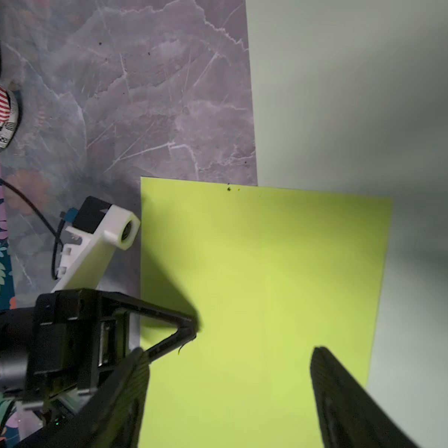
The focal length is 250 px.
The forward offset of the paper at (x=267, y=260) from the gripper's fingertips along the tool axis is 0.08 m.
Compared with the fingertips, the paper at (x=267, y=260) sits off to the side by 0.03 m to the right.
